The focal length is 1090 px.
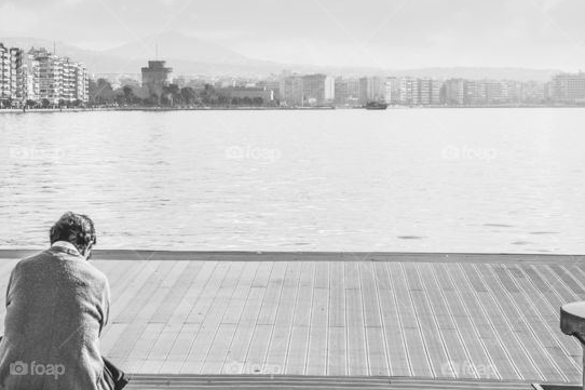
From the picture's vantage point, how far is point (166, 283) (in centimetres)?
1199

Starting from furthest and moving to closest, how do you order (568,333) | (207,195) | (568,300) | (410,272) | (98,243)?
(207,195), (98,243), (410,272), (568,300), (568,333)

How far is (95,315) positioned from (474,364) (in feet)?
12.9

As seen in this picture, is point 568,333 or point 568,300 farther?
point 568,300

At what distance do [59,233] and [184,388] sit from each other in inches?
100.0

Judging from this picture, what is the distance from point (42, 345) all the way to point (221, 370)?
3.09 metres

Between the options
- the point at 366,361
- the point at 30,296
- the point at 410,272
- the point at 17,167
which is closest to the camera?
the point at 30,296

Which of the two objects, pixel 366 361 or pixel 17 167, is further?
pixel 17 167

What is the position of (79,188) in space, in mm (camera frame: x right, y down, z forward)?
(-7934, -237, 40217)

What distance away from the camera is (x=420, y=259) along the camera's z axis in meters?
13.9

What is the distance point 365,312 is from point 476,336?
1.36 metres

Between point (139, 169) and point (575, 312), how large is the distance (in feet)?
154

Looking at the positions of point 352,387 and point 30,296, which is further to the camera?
point 352,387

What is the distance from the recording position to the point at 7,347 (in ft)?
16.9

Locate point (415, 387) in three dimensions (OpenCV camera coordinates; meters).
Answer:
(0.84, 1.32, 7.55)

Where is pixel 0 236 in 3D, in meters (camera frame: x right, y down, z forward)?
(-6.65, 0.94, 24.55)

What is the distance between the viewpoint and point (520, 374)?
26.3 ft

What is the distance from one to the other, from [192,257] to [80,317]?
8843mm

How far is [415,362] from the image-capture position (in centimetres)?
836

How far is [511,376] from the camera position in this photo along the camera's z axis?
26.1 ft

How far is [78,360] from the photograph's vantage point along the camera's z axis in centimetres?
510

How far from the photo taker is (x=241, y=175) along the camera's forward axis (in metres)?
47.5

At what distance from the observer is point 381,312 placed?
10.4m
